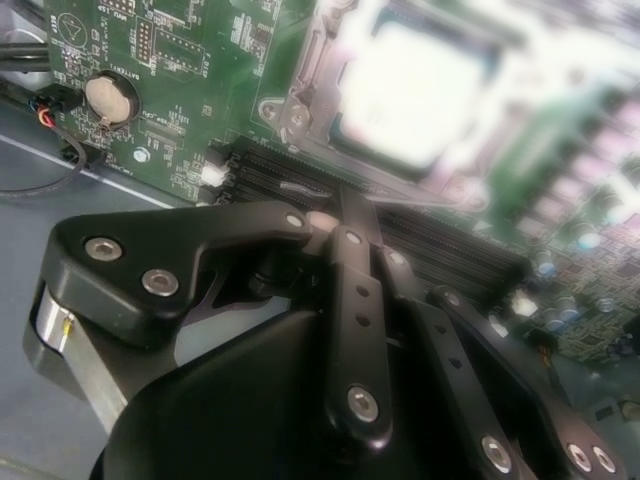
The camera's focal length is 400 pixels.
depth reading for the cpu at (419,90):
14 centimeters
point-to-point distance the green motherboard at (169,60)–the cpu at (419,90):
10 centimeters
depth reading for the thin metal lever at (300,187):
18 centimeters
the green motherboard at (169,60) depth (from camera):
16 centimeters
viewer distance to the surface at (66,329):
7 centimeters
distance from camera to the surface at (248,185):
18 centimeters
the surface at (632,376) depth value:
19 centimeters
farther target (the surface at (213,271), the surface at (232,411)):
the surface at (213,271)
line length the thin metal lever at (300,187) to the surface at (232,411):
12 centimeters
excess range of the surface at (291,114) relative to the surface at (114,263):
8 centimeters
